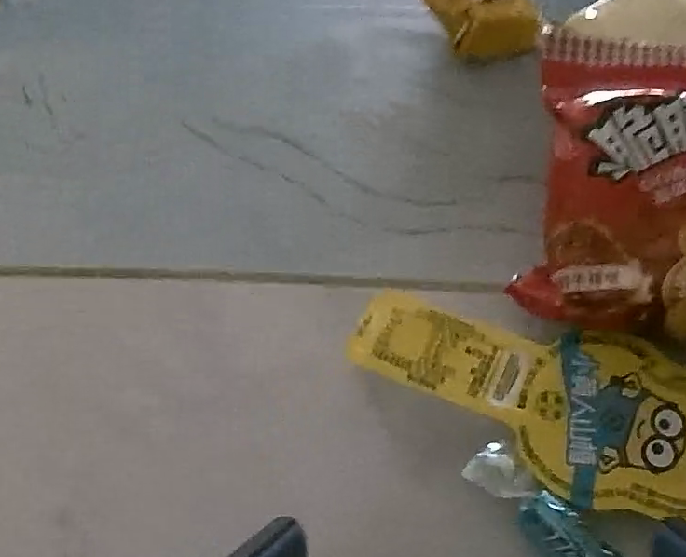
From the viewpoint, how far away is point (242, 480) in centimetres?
18.7

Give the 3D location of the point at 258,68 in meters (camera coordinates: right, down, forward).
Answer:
(-0.038, -0.088, 0.284)

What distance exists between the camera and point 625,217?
0.185m

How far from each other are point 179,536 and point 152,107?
6.93 inches

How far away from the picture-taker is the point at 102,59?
1.005ft

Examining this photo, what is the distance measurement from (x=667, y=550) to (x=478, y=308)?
106 millimetres

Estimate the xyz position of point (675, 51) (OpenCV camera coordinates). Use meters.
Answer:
(0.108, -0.081, 0.209)

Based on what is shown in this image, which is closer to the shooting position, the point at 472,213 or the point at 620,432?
the point at 620,432

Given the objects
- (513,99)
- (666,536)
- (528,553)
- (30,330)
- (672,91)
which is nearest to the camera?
(666,536)

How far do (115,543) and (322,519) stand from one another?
2.41 inches

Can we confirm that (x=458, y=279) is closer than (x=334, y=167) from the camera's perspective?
Yes

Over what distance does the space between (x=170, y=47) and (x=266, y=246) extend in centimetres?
13.3

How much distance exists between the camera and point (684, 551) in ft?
0.351

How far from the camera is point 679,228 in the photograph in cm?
17.7

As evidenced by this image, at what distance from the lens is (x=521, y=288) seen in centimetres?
19.4

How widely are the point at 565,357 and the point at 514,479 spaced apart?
0.037 m

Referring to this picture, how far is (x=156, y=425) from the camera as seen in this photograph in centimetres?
20.0

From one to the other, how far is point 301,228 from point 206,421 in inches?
2.83

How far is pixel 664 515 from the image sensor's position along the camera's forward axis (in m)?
0.156

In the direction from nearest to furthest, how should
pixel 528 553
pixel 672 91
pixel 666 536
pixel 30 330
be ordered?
pixel 666 536
pixel 528 553
pixel 672 91
pixel 30 330

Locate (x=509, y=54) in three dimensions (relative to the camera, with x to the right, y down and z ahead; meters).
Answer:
(0.064, -0.092, 0.266)

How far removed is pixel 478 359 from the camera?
187 mm

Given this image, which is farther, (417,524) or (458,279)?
(458,279)
